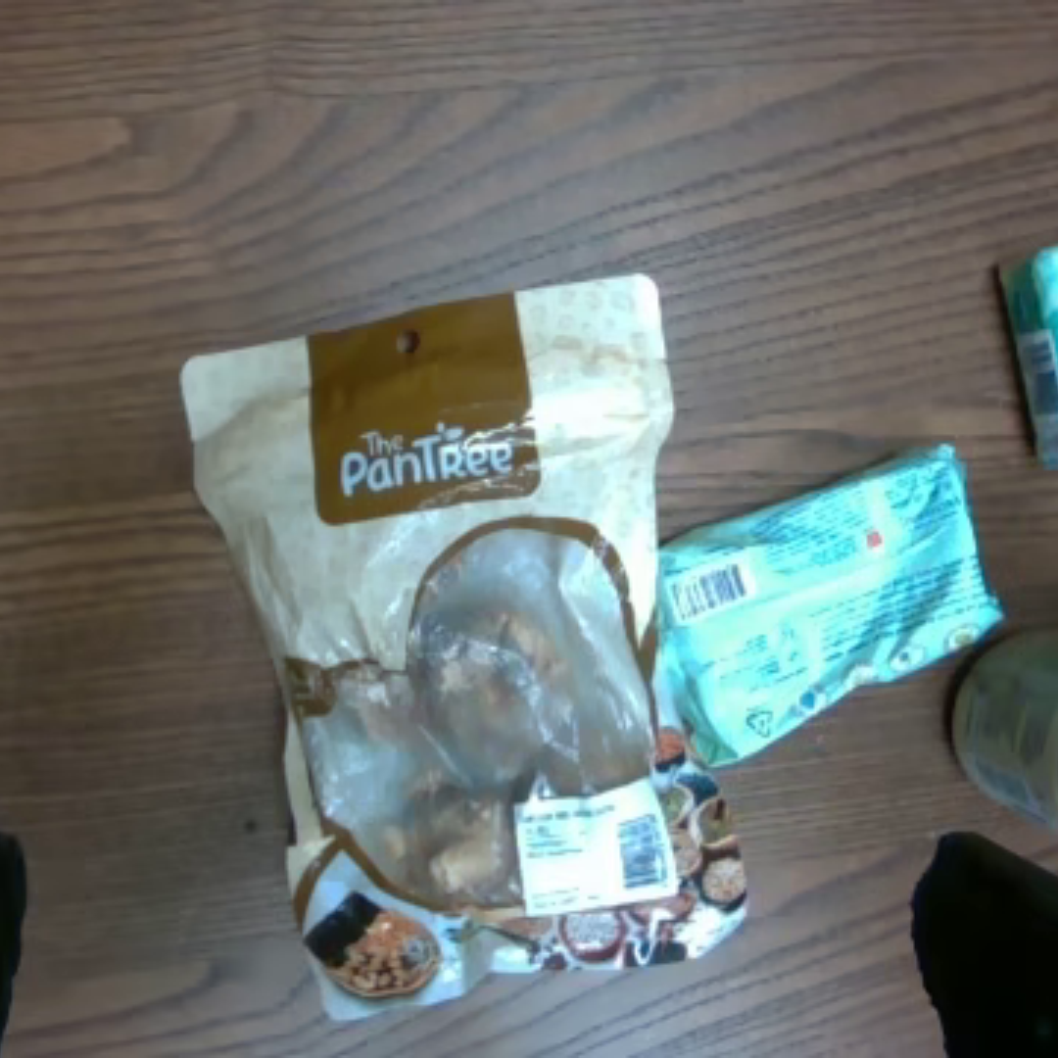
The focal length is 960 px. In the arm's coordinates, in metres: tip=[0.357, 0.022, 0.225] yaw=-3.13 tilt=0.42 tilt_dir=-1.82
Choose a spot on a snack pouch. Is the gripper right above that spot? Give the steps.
Snack pouch: pixel (424, 445)
Spot straight below the gripper: (389, 608)
Error right in the image ≈ 0.011 m
Error up in the image ≈ 0.050 m
Image right, in the arm's axes = (cos(yaw), sin(yaw)) = (cos(-3.13), sin(-3.13)) = (-1.000, -0.012)
Image up, in the arm's axes = (-sin(yaw), cos(yaw)) = (0.012, -1.000)
Move = error right × image right + error up × image up = 0.011 × (-1.000, -0.012) + 0.050 × (0.012, -1.000) = (-0.010, -0.050) m
New position = tip + move = (0.357, 0.022) + (-0.010, -0.050) = (0.347, -0.028) m
Distance to move = √((-0.010)² + (-0.050)²) = 0.051 m
Lined up (within 0.02 m)? 0.051 ≥ 0.02, so no
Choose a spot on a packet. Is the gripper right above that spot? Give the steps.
Packet: pixel (824, 592)
Spot straight below the gripper: (389, 608)
Error right in the image ≈ 0.146 m
Error up in the image ≈ 0.002 m
Image right, in the arm's axes = (cos(yaw), sin(yaw)) = (cos(-3.13), sin(-3.13)) = (-1.000, -0.012)
Image up, in the arm's axes = (-sin(yaw), cos(yaw)) = (0.012, -1.000)
Move = error right × image right + error up × image up = 0.146 × (-1.000, -0.012) + 0.002 × (0.012, -1.000) = (-0.146, -0.004) m
New position = tip + move = (0.357, 0.022) + (-0.146, -0.004) = (0.211, 0.018) m
Distance to move = √((-0.146)² + (-0.004)²) = 0.146 m
Lined up (within 0.02 m)? 0.146 ≥ 0.02, so no
